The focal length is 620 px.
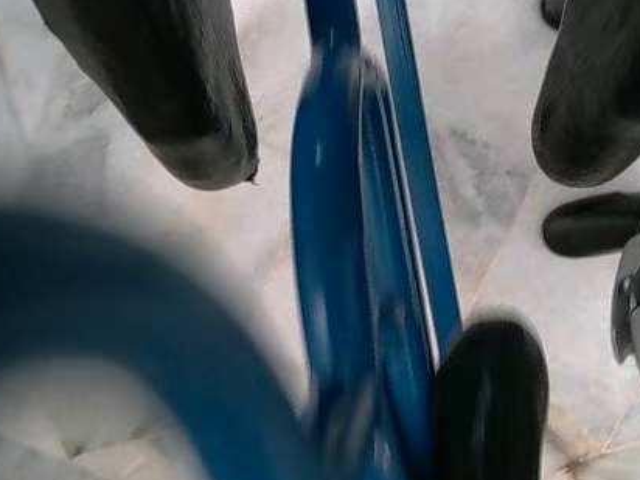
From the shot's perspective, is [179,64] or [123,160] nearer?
[179,64]

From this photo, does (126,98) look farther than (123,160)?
No

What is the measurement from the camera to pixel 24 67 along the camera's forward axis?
0.840 m

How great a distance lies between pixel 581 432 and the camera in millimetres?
758

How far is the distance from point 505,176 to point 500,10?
18.5cm

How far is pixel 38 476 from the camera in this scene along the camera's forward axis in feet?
3.150

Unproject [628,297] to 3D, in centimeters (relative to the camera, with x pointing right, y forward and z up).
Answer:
(19.4, 38.3, -3.6)

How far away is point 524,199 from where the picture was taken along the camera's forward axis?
2.335 ft

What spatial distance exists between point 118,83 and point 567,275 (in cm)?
72.2

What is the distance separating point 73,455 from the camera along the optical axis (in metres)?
0.940

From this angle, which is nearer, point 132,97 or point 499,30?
point 132,97

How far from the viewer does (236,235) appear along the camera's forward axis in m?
0.795

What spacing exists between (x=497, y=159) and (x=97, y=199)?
52.3cm

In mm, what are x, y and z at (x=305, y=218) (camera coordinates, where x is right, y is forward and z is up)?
(-2, 80, 3)

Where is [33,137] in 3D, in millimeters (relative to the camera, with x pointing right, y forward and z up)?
(-385, 855, 138)

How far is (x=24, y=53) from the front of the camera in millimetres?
837

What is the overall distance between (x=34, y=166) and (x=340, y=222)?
87.8cm

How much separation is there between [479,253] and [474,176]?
9.3 centimetres

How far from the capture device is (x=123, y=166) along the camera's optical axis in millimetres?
828

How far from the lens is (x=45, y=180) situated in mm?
862

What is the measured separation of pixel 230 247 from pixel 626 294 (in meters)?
0.518
